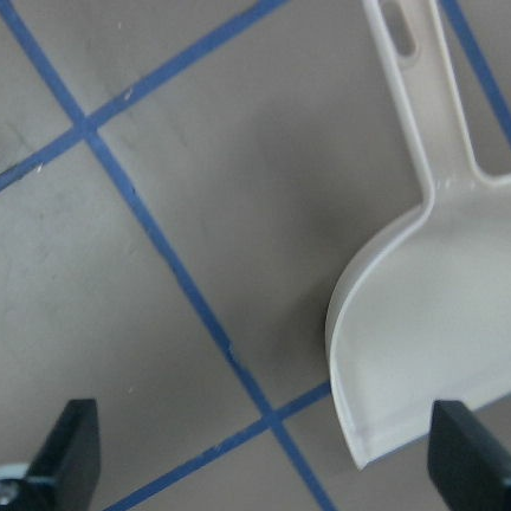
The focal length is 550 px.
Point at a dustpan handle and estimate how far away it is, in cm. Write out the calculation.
Position in the image: (406, 26)
Edges: (395, 102), (455, 84)
Size in the image = sqrt((455 - 395)**2 + (102 - 84)**2) = 63 px
True size ~ 4.1 cm
Distance from the camera = focal length * true size / size in the image = 550 * 4.1 / 63 = 35.8 cm
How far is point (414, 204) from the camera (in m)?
0.369
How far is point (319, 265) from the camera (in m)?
0.372
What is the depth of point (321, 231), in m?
0.369
